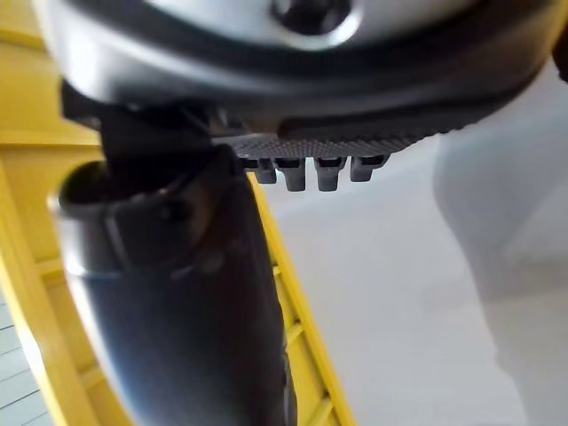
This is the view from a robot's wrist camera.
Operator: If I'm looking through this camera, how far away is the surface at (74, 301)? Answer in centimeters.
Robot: Approximately 9.7 cm.
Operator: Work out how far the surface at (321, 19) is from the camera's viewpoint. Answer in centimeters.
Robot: Approximately 4.3 cm.
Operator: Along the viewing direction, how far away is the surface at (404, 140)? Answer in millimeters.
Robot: Approximately 68 mm.
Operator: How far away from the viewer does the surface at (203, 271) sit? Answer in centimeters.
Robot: Approximately 4.7 cm.
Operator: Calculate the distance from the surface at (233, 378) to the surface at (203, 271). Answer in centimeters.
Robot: Approximately 2.4 cm.
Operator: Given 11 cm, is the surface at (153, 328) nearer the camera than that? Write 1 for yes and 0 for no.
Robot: 1
